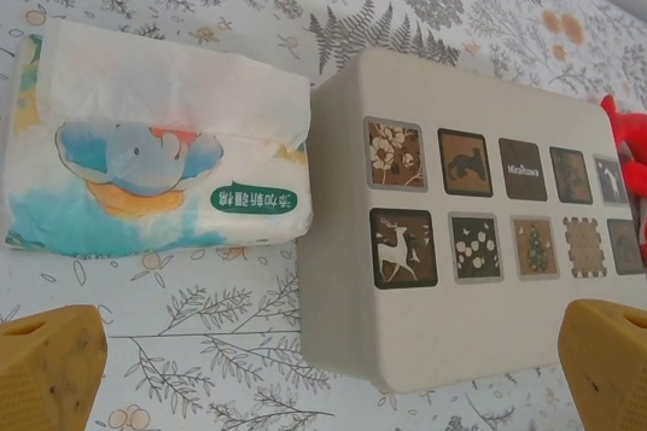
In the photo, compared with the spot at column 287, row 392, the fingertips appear higher.
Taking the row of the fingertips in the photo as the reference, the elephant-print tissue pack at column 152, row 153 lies above it.
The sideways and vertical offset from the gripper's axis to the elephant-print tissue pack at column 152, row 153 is 3 inches left and 1 inch down.
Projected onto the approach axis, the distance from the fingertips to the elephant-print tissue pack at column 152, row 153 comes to 5 inches.
